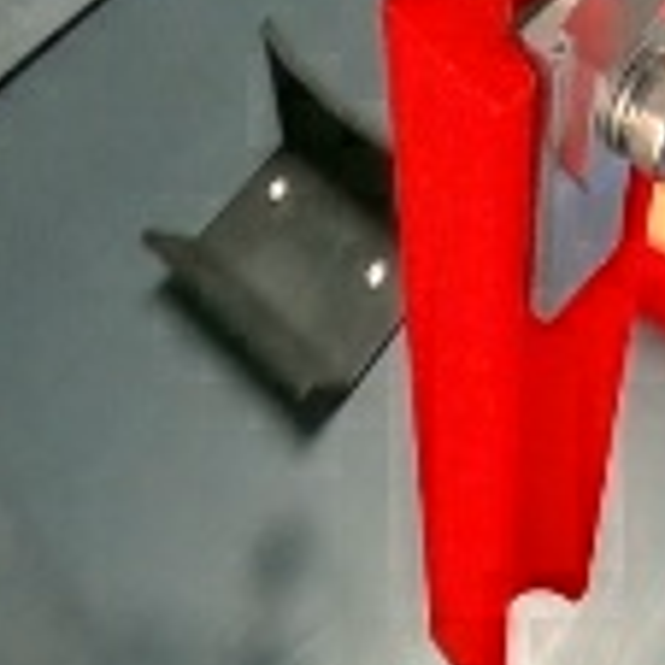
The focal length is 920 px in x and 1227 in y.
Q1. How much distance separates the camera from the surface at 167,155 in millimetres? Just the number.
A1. 579

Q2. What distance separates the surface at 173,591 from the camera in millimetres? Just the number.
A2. 452

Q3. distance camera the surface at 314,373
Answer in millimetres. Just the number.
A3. 467

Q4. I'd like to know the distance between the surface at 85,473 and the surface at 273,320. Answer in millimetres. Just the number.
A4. 112

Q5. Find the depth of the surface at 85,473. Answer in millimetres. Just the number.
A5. 488

